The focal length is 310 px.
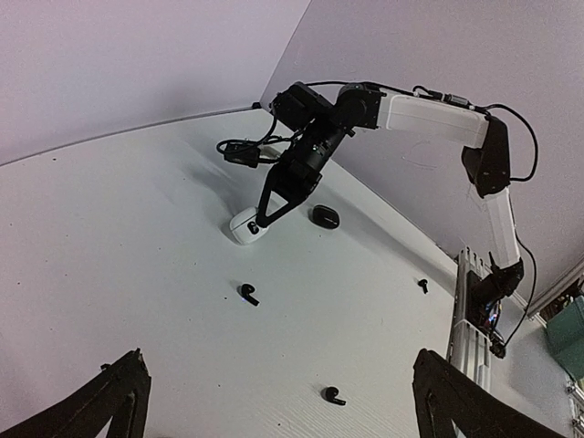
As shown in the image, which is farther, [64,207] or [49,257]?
[64,207]

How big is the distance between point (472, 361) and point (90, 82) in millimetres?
825

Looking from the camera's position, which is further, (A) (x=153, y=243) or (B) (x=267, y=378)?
(A) (x=153, y=243)

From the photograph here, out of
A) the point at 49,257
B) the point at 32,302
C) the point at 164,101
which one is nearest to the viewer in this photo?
the point at 32,302

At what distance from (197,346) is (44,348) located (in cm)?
16.5

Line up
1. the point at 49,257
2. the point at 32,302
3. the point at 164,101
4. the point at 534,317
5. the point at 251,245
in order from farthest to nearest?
the point at 534,317 > the point at 164,101 > the point at 251,245 > the point at 49,257 > the point at 32,302

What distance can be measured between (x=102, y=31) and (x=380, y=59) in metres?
0.633

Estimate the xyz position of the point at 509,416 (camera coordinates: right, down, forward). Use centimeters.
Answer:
(5.6, 5.0, 5.1)

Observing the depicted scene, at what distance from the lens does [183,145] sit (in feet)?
1.866

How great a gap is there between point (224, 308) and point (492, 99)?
73.6 centimetres

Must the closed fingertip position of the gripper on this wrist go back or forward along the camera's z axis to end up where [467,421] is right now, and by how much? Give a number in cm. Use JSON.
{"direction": "back", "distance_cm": 3.5}

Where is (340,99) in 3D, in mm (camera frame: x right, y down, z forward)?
(84, -167, 426)

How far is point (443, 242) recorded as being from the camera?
0.800 m

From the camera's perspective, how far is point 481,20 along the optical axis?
0.532 meters

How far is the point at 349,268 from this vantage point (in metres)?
0.519

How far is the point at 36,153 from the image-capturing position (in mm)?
397

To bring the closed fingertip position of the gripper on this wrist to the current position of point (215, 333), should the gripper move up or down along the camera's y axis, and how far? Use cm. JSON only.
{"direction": "down", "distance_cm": 8.3}

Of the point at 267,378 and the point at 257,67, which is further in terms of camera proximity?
the point at 257,67

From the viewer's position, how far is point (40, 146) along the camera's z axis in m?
0.398

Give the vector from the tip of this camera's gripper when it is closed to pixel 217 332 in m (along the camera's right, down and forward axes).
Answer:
(-0.074, 0.082, 0.237)

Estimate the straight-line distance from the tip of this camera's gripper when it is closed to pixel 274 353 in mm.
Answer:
273

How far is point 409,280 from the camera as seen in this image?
574 mm

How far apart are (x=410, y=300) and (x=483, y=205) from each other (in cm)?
39.1

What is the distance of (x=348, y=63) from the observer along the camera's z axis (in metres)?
0.744

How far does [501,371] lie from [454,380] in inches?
24.85

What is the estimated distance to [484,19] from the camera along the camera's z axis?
526 mm

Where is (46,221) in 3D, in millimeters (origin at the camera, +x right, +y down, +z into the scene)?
(-302, 10, 317)
